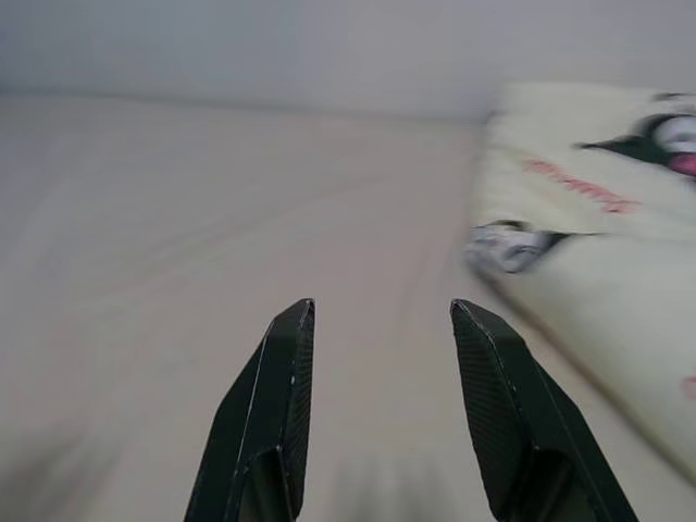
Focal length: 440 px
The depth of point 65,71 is 92.6 centimeters.
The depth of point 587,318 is 37.3 centimeters.
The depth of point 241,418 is 7.2 centimeters.
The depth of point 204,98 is 89.7 centimeters.
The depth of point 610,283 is 36.7 centimeters.
